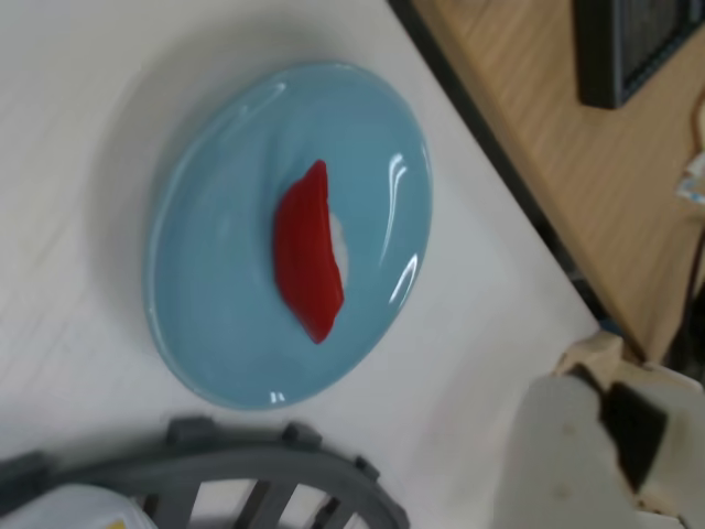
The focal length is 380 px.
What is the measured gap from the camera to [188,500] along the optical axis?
11.8cm

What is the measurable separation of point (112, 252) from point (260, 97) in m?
0.05

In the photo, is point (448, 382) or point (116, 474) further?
point (448, 382)

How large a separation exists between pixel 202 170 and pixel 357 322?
2.66 inches

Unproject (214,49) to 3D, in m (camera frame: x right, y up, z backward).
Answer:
(-0.026, 0.058, -0.093)

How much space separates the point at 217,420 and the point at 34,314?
6.1 cm

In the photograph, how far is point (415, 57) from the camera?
12.0 centimetres

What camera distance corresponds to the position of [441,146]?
135 millimetres

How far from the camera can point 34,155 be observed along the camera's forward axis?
8.3 centimetres

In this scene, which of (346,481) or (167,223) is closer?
(167,223)

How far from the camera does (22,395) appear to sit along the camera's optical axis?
0.10 metres

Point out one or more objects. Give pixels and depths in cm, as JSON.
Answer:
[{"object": "blue dish", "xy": [214, 285], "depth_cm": 10.1}, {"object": "track", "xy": [253, 467], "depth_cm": 12.6}]

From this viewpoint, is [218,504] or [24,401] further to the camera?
[218,504]

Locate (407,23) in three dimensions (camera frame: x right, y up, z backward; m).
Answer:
(0.026, 0.080, -0.116)

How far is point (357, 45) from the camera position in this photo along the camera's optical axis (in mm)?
111

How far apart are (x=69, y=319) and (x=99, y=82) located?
56 mm

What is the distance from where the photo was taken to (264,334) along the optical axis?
11.3cm

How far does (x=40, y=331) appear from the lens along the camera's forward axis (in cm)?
9.4
